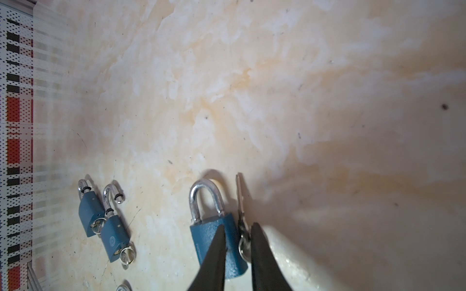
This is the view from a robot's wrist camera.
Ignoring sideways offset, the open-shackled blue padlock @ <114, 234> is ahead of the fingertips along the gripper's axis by 2.4 inches.
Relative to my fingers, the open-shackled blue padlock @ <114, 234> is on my left.
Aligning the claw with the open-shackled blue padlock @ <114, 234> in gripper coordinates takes 5.4 inches left and 3.3 inches down.
